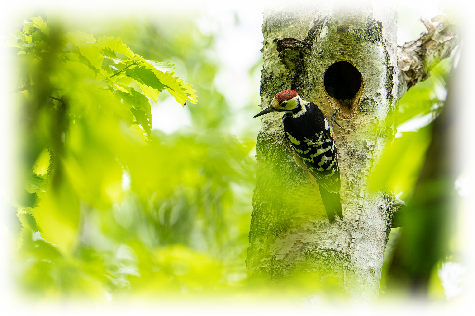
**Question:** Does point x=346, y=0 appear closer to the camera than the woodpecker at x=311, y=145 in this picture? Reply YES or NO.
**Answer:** YES

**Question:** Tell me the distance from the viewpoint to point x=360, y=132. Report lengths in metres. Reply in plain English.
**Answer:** In this image, the depth of point x=360, y=132 is roughly 0.658 m.

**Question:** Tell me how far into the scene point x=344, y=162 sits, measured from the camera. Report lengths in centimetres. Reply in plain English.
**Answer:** Seen from the camera, point x=344, y=162 lies at a depth of 64.6 cm.

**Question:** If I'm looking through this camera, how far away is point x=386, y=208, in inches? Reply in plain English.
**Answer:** Point x=386, y=208 is at a depth of 25.1 in.

